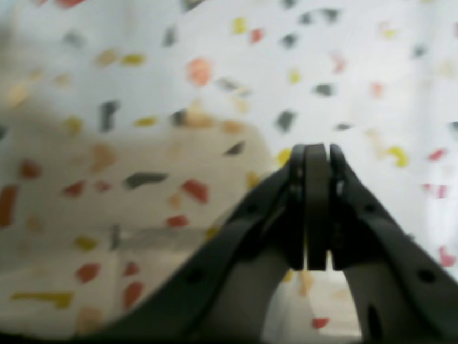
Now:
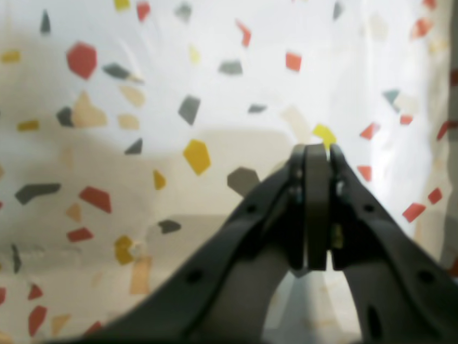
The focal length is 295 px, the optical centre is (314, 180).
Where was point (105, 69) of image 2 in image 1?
[218, 81]
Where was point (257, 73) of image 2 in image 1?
[347, 96]
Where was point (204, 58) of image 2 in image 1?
[303, 80]
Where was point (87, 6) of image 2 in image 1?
[211, 27]
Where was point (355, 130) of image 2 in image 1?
[425, 153]
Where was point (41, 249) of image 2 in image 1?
[138, 232]
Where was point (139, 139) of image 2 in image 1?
[240, 143]
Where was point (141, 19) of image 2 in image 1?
[254, 43]
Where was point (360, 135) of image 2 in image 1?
[429, 157]
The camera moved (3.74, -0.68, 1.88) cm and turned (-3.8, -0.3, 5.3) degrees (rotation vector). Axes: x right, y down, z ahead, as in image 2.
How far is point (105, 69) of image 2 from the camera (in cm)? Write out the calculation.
In image 1: (218, 81)
Lens distortion: small
Corrected for the turn = (218, 81) rotated by (3.8, 0.3, -5.3) degrees = (208, 68)
Parallax in x = 208 − 105 = 103 px
Pixels from centre = 208 − 314 = -106 px
Depth = (focal length × move right − pixels from centre × move ahead) ÷ parallax = (295 × 3.74 − (-106) × 1.88) ÷ 103 = (1103.3 − (-199.28)) ÷ 103 = 1302.58 ÷ 103 = 12.6 cm
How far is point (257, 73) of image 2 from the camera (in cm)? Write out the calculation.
In image 1: (347, 96)
Lens distortion: small
Corrected for the turn = (347, 96) rotated by (3.8, 0.3, -5.3) degrees = (340, 72)
Parallax in x = 340 − 257 = 83 px
Pixels from centre = 340 − 314 = 26 px
Depth = (focal length × move right − pixels from centre × move ahead) ÷ parallax = (295 × 3.74 − 26 × 1.88) ÷ 83 = (1103.3 − 48.88) ÷ 83 = 1054.42 ÷ 83 = 12.7 cm
